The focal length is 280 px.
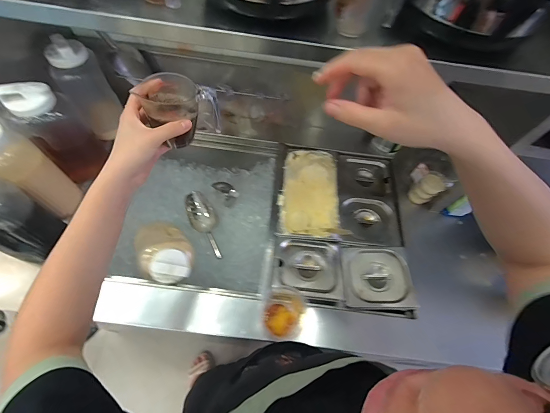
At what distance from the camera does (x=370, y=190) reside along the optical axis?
87.8cm

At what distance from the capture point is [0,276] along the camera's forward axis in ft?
2.114

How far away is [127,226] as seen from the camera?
35.23 inches

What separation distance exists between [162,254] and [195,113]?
16.13 inches

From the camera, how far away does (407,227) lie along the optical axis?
81.5cm

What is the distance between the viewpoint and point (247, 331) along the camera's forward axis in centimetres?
62.7

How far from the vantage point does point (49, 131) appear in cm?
62.3

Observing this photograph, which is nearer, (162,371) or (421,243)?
(421,243)

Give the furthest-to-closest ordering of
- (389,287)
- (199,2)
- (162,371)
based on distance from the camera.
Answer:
(162,371), (389,287), (199,2)

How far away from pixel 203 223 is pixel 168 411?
0.771 metres

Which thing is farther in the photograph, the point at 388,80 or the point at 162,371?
the point at 162,371

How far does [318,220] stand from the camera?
0.918 m

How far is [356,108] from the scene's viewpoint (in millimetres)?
247

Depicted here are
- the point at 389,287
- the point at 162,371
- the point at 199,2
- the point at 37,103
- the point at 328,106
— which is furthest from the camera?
the point at 162,371

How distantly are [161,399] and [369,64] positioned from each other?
1349 millimetres

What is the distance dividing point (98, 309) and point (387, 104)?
2.252ft

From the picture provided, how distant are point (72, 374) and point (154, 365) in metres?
1.118

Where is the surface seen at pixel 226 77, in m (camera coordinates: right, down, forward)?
(-0.150, -0.396, 0.839)

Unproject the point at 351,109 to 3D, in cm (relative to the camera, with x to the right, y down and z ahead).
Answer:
(6.8, -8.8, 24.8)

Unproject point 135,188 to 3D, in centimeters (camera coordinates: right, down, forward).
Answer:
(-18.6, -2.5, 36.6)

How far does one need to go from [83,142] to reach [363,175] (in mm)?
808

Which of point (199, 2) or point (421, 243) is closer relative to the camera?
point (199, 2)

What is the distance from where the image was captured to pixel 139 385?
1.108 m
